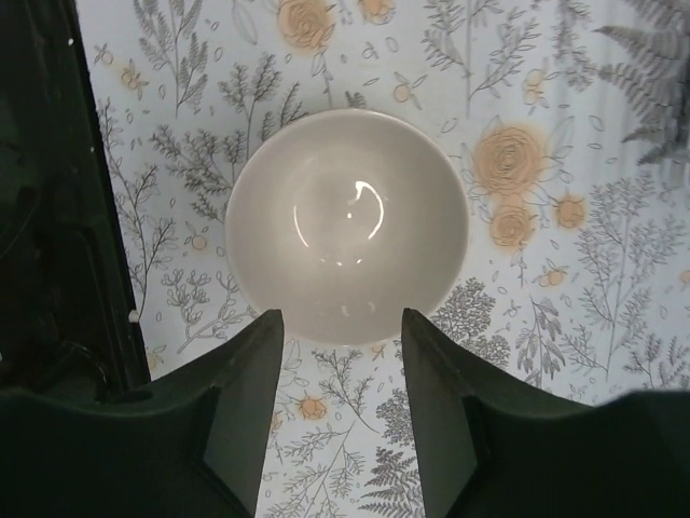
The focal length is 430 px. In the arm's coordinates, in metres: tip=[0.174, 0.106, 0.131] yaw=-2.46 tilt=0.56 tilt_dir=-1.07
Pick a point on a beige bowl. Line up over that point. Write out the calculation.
Beige bowl: at (346, 220)
Spot straight below the gripper: (323, 232)
Error right in the image: about 0.014 m
Error up in the image: about 0.008 m
Image right, in the arm's axes = (cos(yaw), sin(yaw)) = (cos(-2.46), sin(-2.46)) = (-0.777, -0.630)
Image up, in the arm's axes = (-sin(yaw), cos(yaw)) = (0.630, -0.777)
Move = error right * image right + error up * image up = 0.014 * (-0.777, -0.630) + 0.008 * (0.630, -0.777) = (-0.006, -0.015) m
Goal = tip + move = (0.174, 0.106) + (-0.006, -0.015) = (0.168, 0.091) m
Length of the move = sqrt((-0.006)^2 + (-0.015)^2) = 0.016 m
Already lined up (within 0.02 m)? 0.016 < 0.02, so yes
